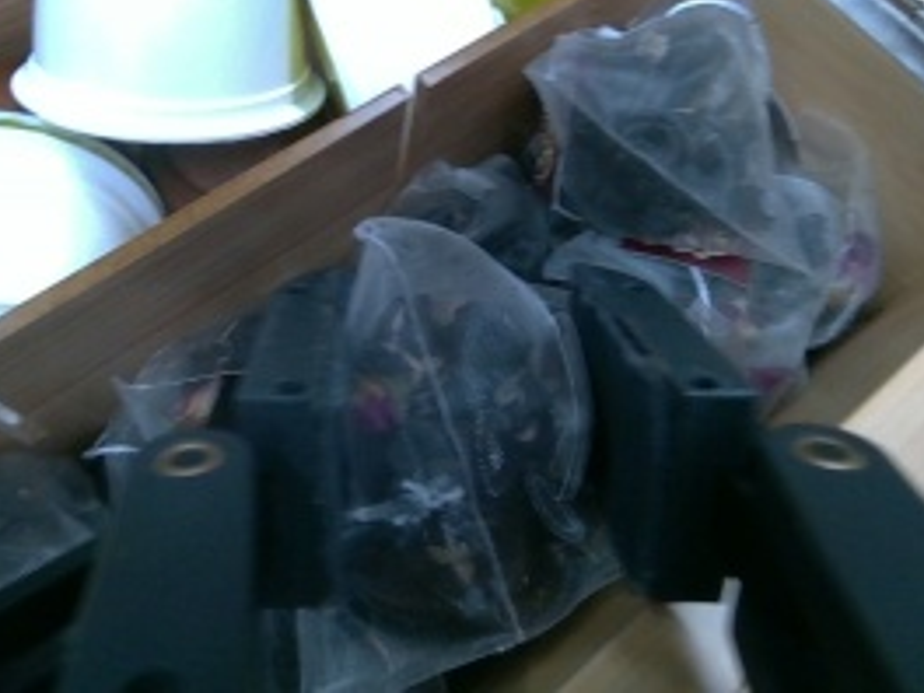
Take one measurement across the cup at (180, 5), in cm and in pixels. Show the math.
Real size ≈ 4.1 cm
Endpoints: (36, 5), (299, 5)
Size in the image = 299 − 36 = 263 px
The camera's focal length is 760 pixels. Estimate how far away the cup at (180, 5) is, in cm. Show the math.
Distance = focal length × real size ÷ size in the image = 760 × 4.1 ÷ 263 = 11.8 cm
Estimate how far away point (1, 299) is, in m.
0.103
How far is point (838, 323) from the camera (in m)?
0.123
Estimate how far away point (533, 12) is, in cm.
10.9
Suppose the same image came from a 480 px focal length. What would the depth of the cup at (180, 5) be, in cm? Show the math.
Distance = focal length × real size ÷ size in the image = 480 × 4.1 ÷ 263 = 7.5 cm
